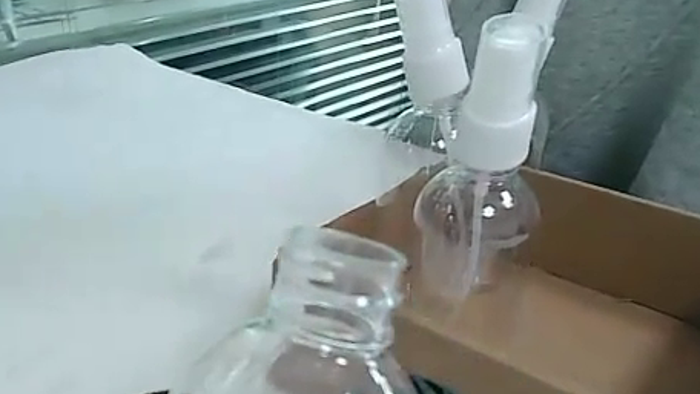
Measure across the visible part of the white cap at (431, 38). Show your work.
True span ≈ 1.8 cm
Edge pixels: (404, 45), (453, 33)
Span in the image = √((453 - 404)² + (45 - 33)²) = 50 px
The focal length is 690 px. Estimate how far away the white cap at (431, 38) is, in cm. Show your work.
Depth = focal length · true span / span in the image = 690 · 1.8 / 50 = 24.8 cm
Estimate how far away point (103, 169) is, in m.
0.46
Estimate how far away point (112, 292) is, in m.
0.34
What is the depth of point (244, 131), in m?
0.53
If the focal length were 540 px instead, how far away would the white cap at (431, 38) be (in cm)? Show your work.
Depth = focal length · true span / span in the image = 540 · 1.8 / 50 = 19.4 cm
